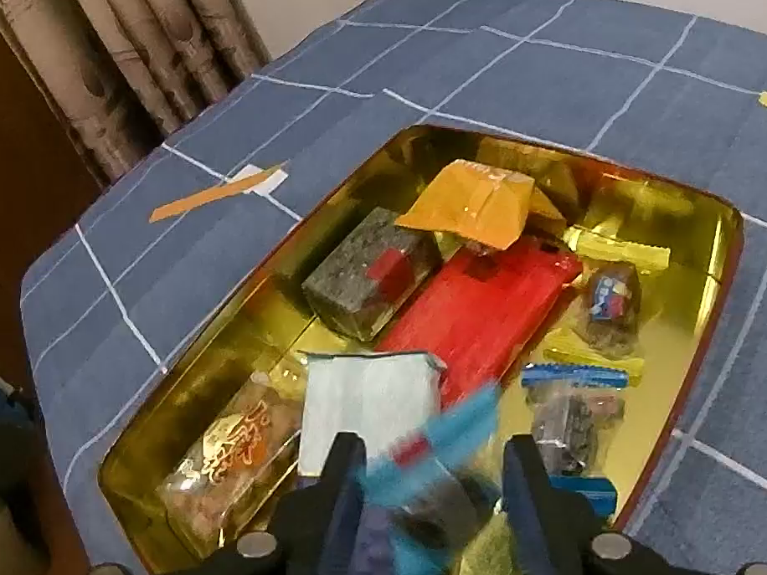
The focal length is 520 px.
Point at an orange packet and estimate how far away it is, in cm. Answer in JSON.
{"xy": [484, 202], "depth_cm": 22.0}
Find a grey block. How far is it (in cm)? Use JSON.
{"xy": [367, 269], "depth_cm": 23.3}
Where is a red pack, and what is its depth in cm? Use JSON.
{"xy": [484, 310], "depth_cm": 21.9}
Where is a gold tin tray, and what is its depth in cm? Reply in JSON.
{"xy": [710, 319], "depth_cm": 14.8}
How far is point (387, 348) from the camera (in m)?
0.220
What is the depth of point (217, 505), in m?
0.190
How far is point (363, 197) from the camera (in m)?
0.251
